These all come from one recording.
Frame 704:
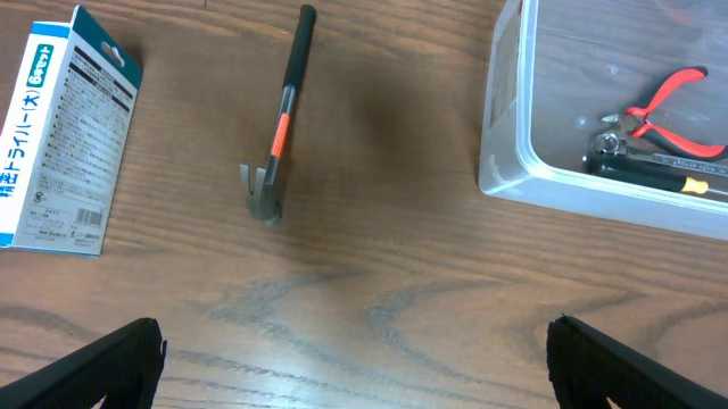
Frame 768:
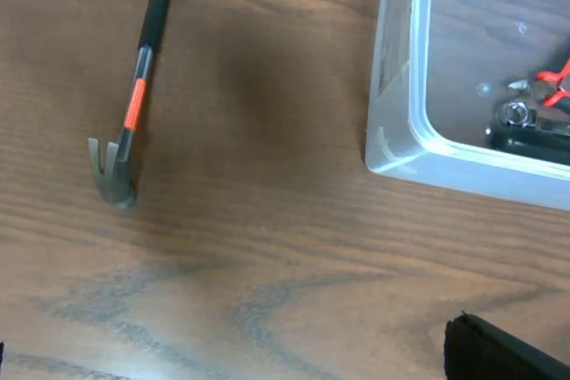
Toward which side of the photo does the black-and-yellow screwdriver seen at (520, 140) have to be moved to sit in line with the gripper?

Left.

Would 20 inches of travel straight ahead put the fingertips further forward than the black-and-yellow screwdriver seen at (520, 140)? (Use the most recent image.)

Yes.

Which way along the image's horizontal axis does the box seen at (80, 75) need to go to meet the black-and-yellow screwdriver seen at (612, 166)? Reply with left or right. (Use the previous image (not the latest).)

Right.

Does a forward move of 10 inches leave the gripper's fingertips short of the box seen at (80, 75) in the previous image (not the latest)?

No.

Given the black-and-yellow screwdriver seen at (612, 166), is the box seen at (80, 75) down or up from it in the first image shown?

Up.

